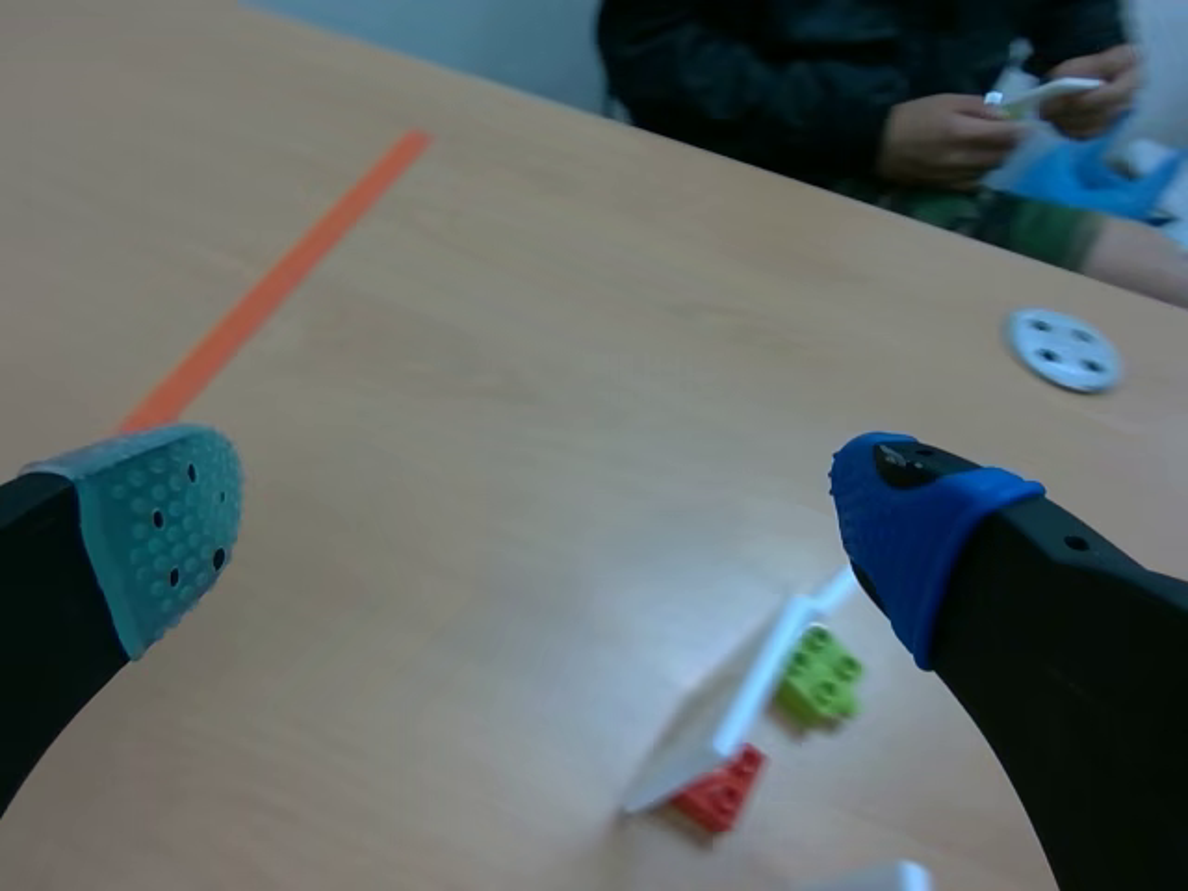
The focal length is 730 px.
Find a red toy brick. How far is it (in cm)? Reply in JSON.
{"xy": [719, 789], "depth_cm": 27.2}
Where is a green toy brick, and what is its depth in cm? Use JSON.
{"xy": [817, 672], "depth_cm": 30.8}
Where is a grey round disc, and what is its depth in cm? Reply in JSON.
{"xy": [1066, 351], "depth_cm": 48.2}
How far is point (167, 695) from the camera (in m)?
0.281
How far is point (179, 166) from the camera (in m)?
0.465
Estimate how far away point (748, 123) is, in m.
0.690
